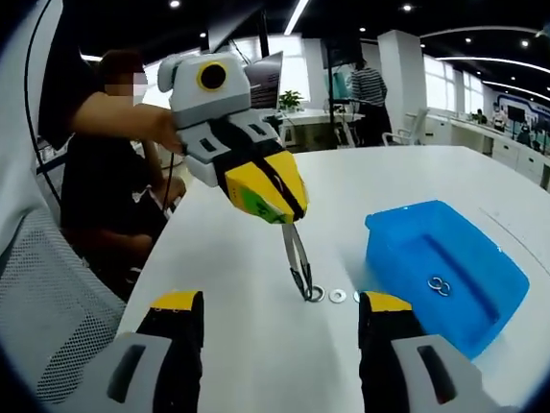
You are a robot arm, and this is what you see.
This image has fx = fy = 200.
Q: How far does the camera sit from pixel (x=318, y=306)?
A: Approximately 6.5 inches.
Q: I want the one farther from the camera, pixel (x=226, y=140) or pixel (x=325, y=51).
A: Pixel (x=325, y=51).
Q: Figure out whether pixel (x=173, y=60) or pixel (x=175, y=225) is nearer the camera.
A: Pixel (x=173, y=60).
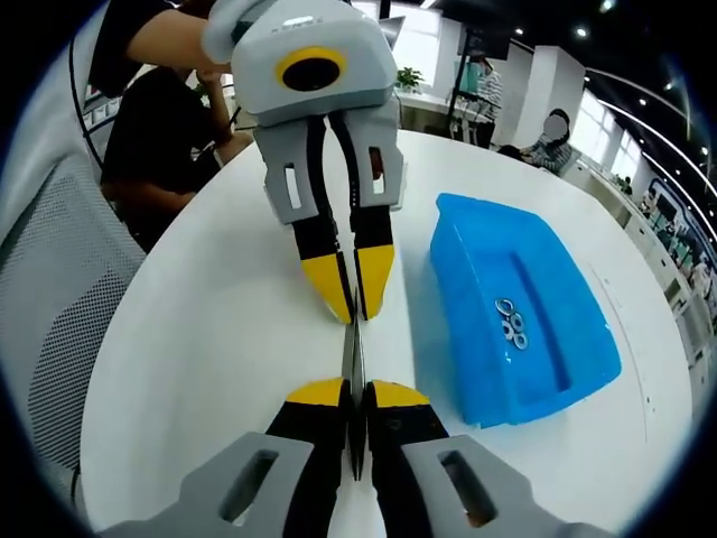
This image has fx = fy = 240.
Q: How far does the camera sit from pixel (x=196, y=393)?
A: Approximately 4.1 inches.
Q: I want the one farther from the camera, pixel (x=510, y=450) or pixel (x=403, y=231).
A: Pixel (x=403, y=231).
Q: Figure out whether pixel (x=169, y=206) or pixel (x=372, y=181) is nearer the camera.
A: Pixel (x=372, y=181).
